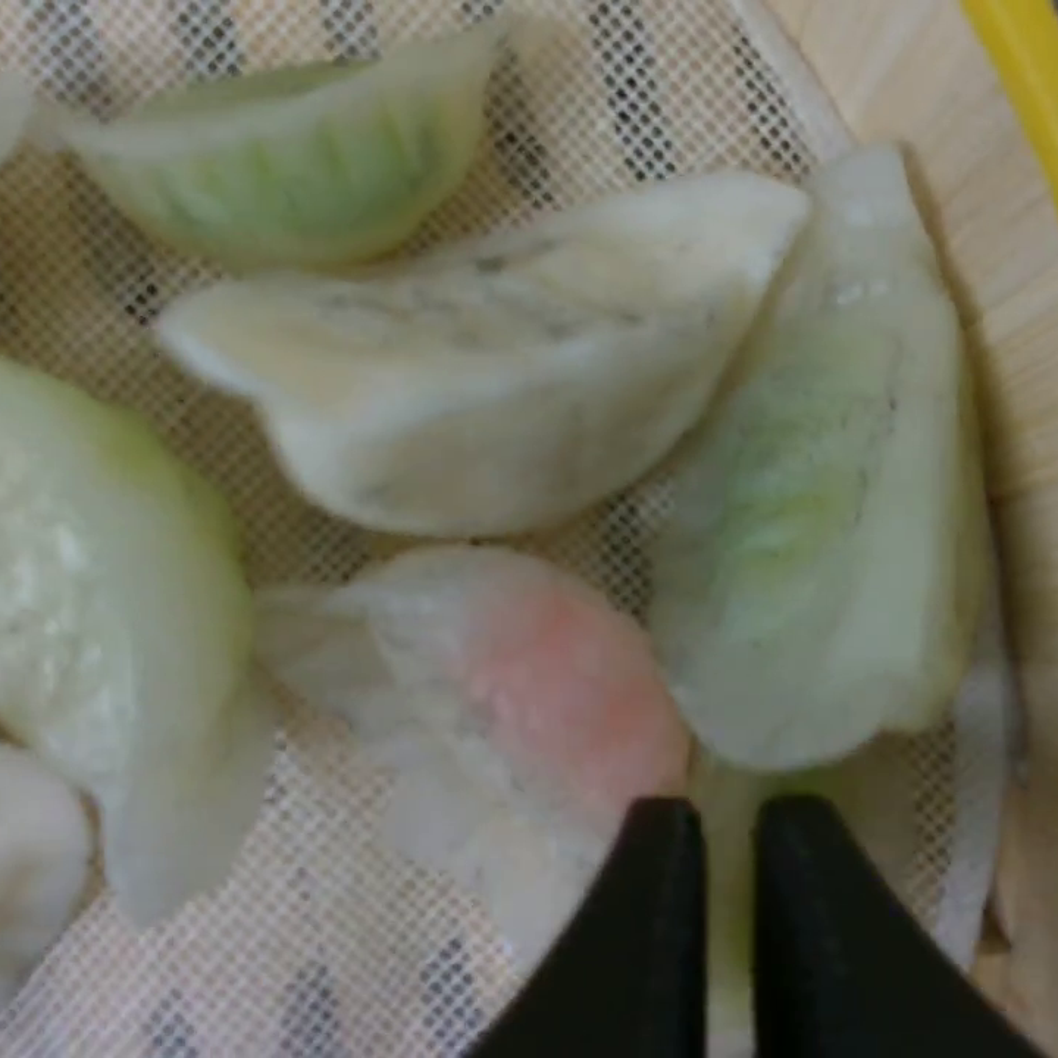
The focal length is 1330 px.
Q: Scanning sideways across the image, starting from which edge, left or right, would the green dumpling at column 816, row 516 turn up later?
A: left
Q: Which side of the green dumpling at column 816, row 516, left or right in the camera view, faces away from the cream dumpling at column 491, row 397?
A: right
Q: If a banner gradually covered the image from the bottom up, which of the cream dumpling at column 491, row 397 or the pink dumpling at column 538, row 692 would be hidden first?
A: the pink dumpling
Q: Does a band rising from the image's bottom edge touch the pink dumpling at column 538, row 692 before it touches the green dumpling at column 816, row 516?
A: yes
